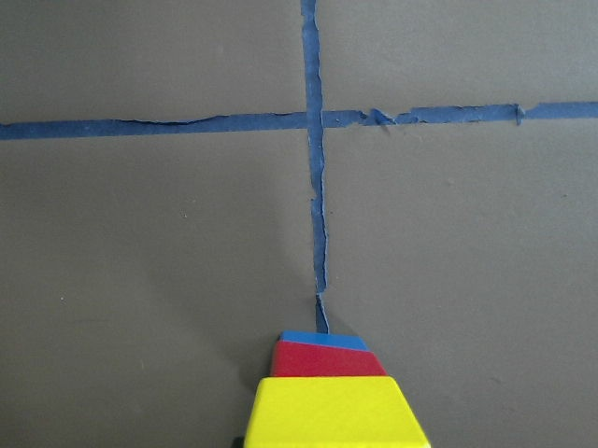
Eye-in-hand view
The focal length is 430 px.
measured depth of the yellow block @ column 336, row 411: 15 cm.
Distance (pixel column 234, row 336, the yellow block @ column 336, row 411): 13 cm.
pixel column 594, row 359 range from camera: 28 cm.
